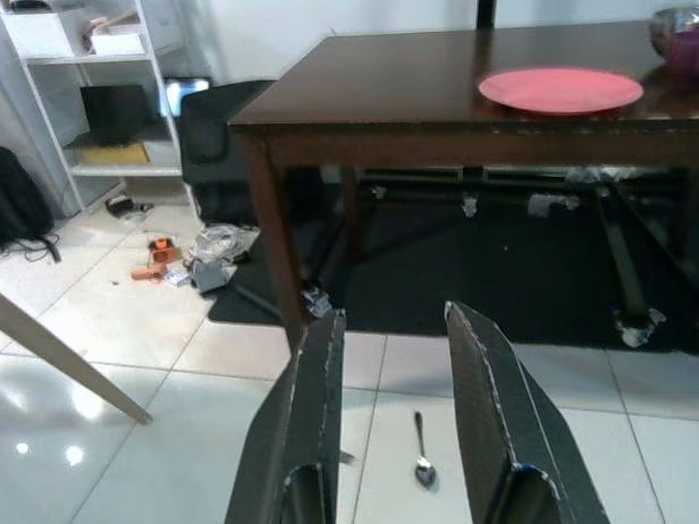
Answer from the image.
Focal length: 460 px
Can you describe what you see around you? I'm looking across a room with glossy, pale floor tiles, where a dark wooden table stands over a black mat with a pink plate on top. A metal spoon lies on the floor in front of me. To the left there is a white shelving unit, with a small cluster of orange and grey items on the floor nearby.
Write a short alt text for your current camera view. A robot's dark gripper points toward a spoon on a tiled floor near a wooden table.
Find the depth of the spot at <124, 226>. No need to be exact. It's roughly 171cm from the lens.
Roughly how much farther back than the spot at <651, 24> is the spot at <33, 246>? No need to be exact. Roughly 93cm farther from the camera.
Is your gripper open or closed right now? It's open.
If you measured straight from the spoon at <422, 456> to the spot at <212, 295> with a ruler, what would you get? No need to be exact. Just about 75cm.
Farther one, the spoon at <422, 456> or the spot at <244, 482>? The farther one is the spoon at <422, 456>.
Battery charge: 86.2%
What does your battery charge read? My battery charge reads 86.2%.
